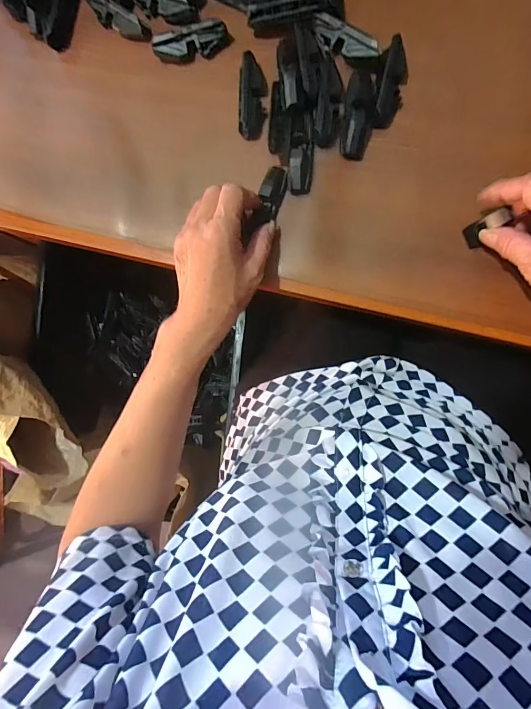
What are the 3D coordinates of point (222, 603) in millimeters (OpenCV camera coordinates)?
(-25, 145, 222)

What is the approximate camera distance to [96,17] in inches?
15.18

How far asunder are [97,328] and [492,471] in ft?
2.62

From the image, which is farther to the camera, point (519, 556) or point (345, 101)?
point (345, 101)

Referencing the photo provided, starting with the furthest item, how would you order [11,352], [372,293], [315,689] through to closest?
[11,352], [372,293], [315,689]

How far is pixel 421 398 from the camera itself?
40.3cm

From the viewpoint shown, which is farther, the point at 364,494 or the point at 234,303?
the point at 234,303

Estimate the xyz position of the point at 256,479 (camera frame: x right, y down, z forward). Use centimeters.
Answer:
(-0.8, 10.3, 31.4)

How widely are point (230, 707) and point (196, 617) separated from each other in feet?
0.15

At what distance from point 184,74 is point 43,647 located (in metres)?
0.48

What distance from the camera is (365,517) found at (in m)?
0.28

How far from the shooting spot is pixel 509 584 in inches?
9.13

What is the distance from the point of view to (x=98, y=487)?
31.9 cm

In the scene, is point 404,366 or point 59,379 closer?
point 404,366

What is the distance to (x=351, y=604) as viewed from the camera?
0.20 m

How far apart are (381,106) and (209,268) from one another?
0.716 feet

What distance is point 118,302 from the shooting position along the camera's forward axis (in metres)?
0.89

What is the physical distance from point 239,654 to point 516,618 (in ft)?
0.51

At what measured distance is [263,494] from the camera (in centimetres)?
29.6

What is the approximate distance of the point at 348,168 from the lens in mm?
358

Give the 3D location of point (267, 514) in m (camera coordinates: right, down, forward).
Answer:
(0.002, 0.116, 0.278)

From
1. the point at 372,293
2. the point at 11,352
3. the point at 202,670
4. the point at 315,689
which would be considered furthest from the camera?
the point at 11,352

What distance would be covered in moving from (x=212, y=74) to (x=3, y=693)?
49.9cm
